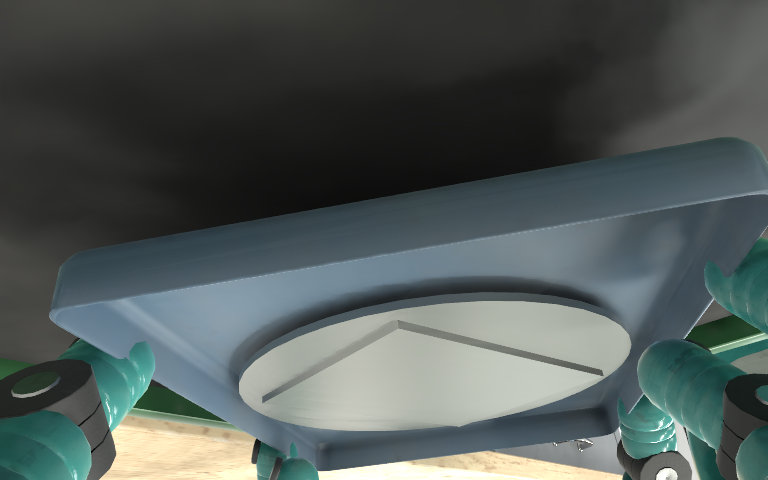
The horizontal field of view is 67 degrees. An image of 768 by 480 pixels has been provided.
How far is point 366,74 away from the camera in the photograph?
0.10m

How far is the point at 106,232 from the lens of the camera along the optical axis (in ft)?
0.46

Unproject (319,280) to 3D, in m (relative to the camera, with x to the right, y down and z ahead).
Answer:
(-0.013, 0.008, 0.120)

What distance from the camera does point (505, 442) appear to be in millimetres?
233

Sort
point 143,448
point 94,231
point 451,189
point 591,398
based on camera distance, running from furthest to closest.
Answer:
point 143,448 → point 591,398 → point 94,231 → point 451,189

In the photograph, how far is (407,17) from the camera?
95 mm

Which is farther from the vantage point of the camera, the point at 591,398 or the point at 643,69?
the point at 591,398

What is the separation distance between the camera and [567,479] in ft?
3.55

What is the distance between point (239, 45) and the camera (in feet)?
0.32

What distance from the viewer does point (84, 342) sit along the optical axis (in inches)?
4.72

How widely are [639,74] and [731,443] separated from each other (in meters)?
0.07

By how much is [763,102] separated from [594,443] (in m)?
1.44

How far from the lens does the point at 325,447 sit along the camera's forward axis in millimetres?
244

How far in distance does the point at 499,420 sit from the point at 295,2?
0.19 meters

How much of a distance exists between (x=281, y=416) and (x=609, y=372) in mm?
102

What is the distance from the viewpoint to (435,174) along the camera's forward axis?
5.21 inches

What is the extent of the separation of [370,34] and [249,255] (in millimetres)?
42

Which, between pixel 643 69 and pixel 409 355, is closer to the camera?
pixel 643 69

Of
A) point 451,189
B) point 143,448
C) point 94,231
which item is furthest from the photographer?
point 143,448

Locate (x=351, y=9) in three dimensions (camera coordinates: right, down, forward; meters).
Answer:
(-0.005, -0.037, 0.093)

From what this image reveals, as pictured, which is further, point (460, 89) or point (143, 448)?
point (143, 448)

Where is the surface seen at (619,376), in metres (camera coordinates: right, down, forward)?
(0.079, 0.046, 0.196)

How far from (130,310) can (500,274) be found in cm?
7.8
